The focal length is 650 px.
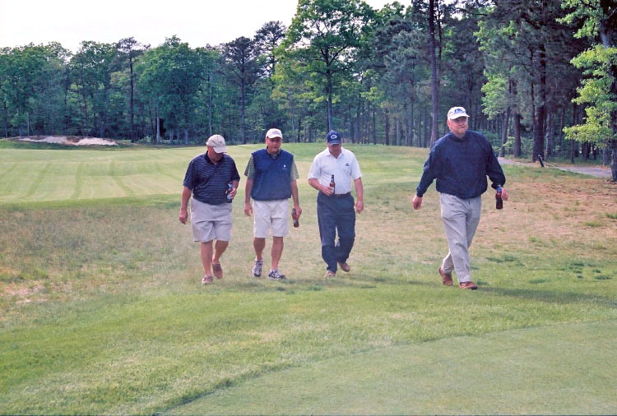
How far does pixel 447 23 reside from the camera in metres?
49.4

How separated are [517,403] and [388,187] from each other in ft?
69.9

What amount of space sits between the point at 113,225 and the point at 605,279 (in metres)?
11.1

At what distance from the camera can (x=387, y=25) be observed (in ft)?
226

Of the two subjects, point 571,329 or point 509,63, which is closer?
point 571,329

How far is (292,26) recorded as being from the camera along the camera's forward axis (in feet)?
197

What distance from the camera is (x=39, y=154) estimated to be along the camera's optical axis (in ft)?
153

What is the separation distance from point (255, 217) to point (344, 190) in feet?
4.73

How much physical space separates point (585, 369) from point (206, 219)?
6.15m

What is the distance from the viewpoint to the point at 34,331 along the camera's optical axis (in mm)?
6926

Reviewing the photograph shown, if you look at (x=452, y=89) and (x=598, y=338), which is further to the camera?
(x=452, y=89)

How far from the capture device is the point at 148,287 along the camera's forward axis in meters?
9.69

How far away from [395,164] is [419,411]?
3449 cm

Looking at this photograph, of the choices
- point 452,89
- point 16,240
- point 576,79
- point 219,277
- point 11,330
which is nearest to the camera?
point 11,330

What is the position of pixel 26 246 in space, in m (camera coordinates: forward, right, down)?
(12.93, -5.60, 0.76)

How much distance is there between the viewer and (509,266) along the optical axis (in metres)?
11.5

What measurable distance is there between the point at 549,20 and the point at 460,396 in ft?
106

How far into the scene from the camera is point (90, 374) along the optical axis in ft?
16.7

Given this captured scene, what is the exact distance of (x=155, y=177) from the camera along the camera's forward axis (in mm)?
31531

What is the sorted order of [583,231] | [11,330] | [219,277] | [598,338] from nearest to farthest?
[598,338]
[11,330]
[219,277]
[583,231]

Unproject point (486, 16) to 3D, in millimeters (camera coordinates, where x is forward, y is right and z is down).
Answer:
(36000, 9849, -10577)

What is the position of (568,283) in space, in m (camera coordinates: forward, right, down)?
(9.18, 3.67, 1.06)

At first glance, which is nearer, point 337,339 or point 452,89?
point 337,339
